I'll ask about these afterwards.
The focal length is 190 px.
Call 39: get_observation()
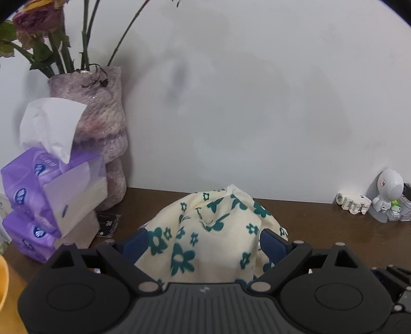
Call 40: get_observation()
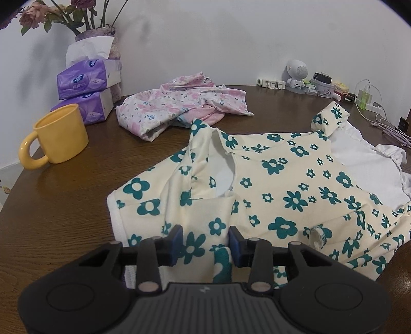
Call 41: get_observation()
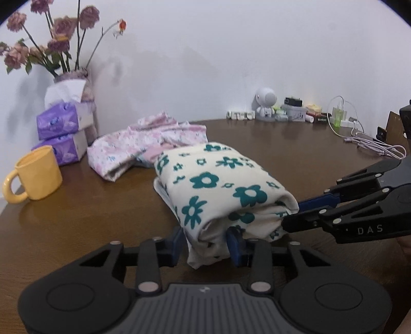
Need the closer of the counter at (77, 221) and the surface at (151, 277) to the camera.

the surface at (151, 277)

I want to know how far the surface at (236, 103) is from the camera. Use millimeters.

699 mm

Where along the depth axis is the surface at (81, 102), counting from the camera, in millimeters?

384 mm

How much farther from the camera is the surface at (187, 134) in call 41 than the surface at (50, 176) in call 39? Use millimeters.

279 mm

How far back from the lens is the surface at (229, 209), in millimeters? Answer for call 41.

150 mm

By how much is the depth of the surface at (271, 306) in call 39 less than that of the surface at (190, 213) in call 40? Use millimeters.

117 mm

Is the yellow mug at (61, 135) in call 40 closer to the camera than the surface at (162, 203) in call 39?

yes

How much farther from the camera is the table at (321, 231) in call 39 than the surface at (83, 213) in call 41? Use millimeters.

70 mm

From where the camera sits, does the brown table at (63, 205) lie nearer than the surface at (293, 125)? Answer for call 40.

yes

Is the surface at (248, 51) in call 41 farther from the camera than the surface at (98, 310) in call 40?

yes

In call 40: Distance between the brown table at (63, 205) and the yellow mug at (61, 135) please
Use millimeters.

129 mm

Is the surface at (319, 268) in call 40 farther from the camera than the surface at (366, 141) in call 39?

no

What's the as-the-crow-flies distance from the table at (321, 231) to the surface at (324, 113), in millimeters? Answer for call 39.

228 mm

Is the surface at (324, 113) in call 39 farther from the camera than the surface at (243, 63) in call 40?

no

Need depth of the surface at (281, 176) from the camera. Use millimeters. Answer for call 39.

376 mm

